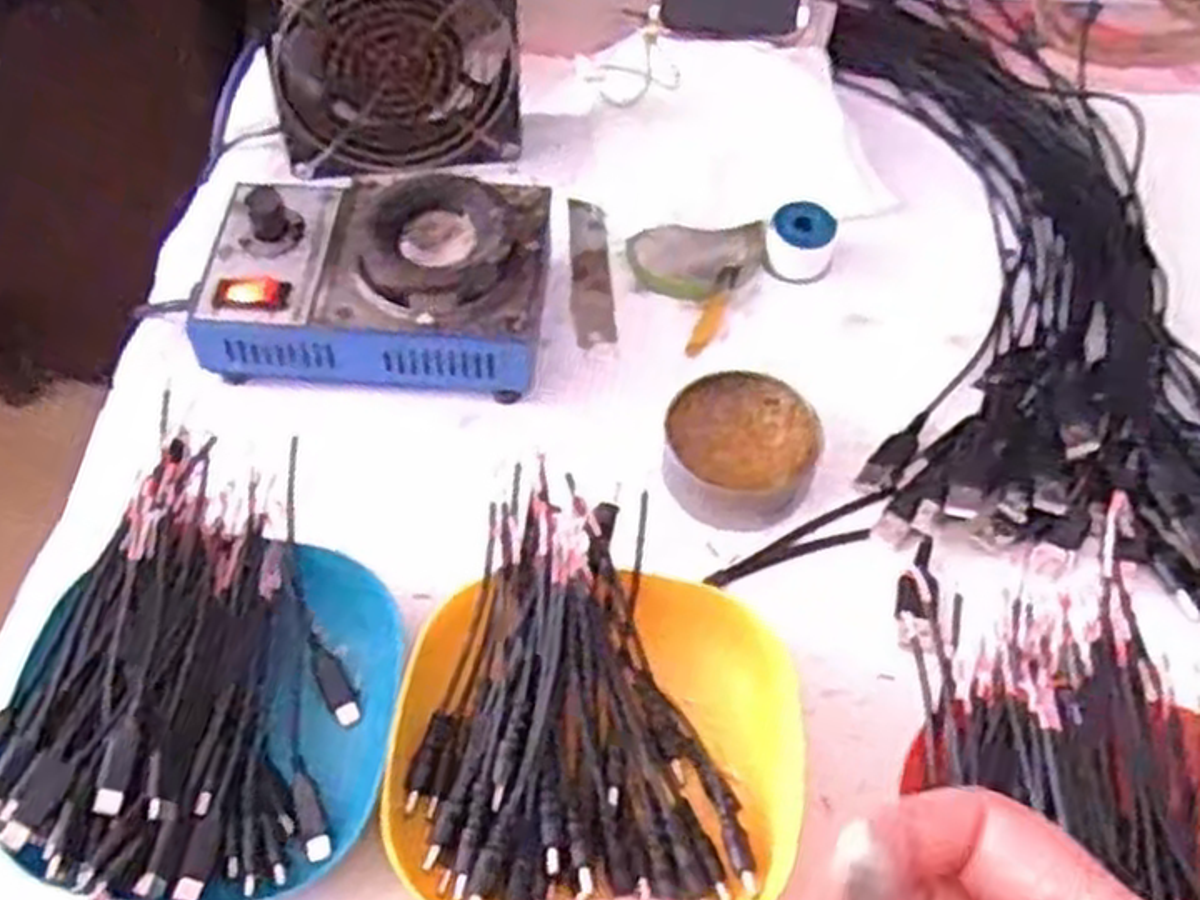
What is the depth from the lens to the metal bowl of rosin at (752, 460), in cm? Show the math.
Edge pixels: (663, 447), (823, 447)
Actual span parallel to the image plane ≈ 6.7 cm
Span in pixels = 823 - 663 = 160 px
Focal length ≈ 1220 px
Distance = focal length * actual span / span in pixels = 1220 * 6.7 / 160 = 51.1 cm
